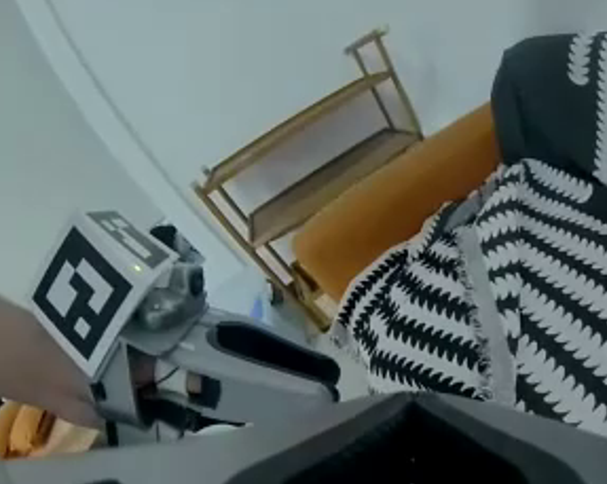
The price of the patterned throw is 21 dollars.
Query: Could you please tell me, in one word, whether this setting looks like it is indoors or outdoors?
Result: Indoors
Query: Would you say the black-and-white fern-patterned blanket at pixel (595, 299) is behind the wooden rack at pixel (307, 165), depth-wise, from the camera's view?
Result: no
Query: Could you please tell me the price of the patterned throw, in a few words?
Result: 21 dollars
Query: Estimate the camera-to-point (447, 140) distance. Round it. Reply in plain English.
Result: The estimated depth of point (447, 140) from the camera is 59 cm.
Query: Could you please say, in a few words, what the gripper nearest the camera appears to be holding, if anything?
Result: Nothing that can be seen
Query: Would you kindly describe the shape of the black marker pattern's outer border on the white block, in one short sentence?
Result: The marker's outer border is square.
